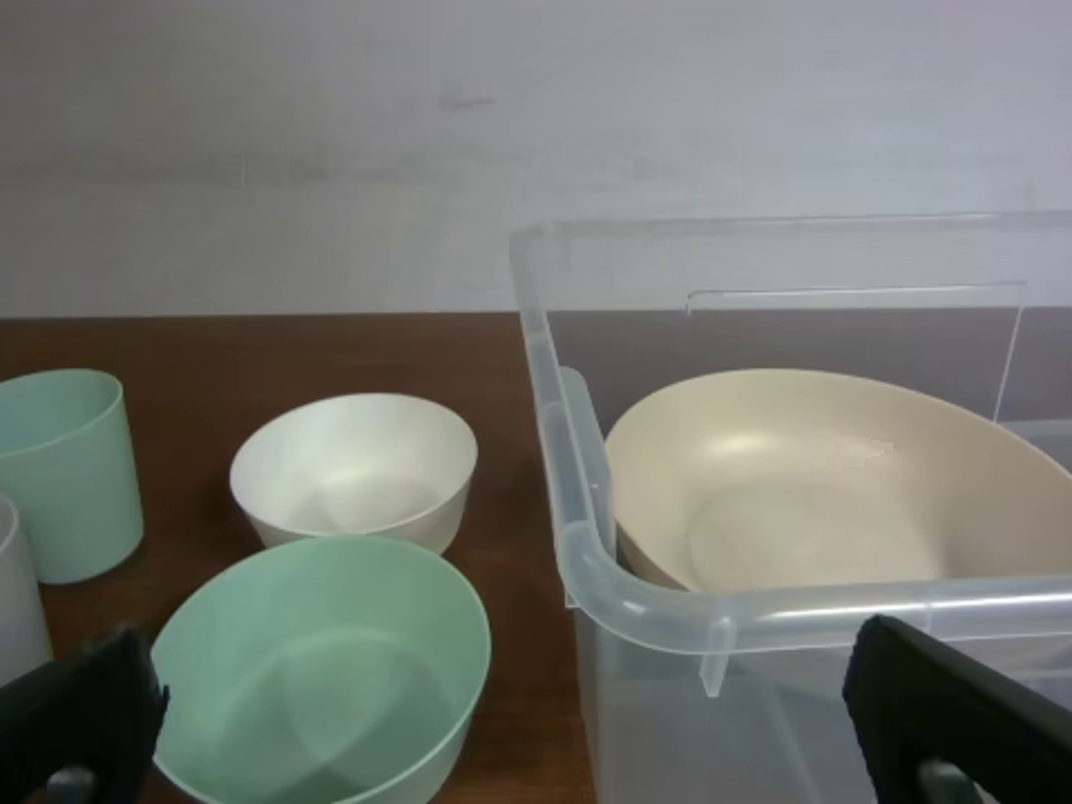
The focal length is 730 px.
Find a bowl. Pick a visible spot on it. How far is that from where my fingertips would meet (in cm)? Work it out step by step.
Where the fingertips would meet: at (505, 660), depth: about 9.5 cm
Bowl: at (358, 465), depth: about 40.4 cm
Forward = object depth - fingertip depth = 40.4 - 9.5 = 30.9 cm
Right of the fingertips: about -8.5 cm
Down from the fingertips: about 0.1 cm
Total distance = sqrt(forward^2 + right^2 + down^2) = sqrt(30.9^2 + (-8.5)^2 + 0.1^2) = 32.0 cm
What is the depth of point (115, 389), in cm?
34.2
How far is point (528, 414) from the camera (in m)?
0.48
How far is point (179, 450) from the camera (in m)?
0.45
